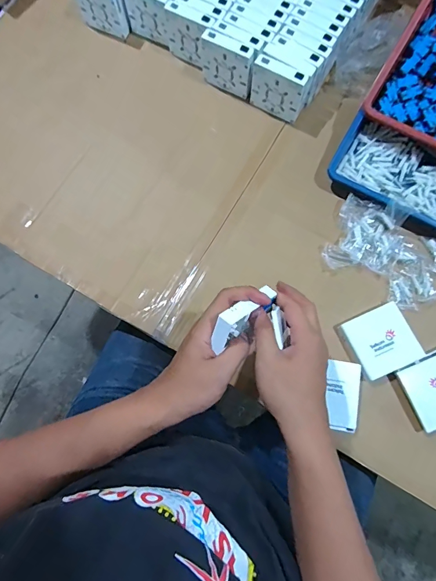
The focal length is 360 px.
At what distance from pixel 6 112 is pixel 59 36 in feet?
0.57

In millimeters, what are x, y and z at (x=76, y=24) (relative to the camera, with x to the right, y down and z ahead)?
(-255, -480, 655)

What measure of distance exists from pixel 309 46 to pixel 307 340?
0.46m

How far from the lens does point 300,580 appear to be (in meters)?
0.34

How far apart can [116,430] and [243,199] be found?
0.39 m

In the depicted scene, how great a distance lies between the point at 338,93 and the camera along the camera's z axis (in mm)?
615

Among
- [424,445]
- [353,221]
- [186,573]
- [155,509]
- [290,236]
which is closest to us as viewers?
[186,573]

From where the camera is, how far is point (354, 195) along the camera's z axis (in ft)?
1.81

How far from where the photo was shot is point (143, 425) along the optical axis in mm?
362

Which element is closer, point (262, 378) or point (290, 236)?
point (262, 378)

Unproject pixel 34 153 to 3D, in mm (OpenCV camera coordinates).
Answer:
(-309, -231, 613)

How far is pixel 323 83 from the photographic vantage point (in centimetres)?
62.6

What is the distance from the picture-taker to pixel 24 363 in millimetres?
1267

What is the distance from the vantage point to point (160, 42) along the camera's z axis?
0.64 meters

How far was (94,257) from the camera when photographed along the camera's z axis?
574mm

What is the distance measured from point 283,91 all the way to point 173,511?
22.44 inches

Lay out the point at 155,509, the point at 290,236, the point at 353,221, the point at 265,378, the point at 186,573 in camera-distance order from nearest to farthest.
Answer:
the point at 186,573, the point at 155,509, the point at 265,378, the point at 353,221, the point at 290,236

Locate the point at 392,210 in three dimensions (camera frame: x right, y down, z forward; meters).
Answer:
(0.257, -0.117, 0.535)

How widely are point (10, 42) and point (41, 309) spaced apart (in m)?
0.87

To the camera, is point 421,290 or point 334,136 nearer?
point 421,290

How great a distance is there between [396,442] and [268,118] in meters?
0.54

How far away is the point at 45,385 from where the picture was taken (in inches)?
48.86

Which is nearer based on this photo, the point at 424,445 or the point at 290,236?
the point at 424,445
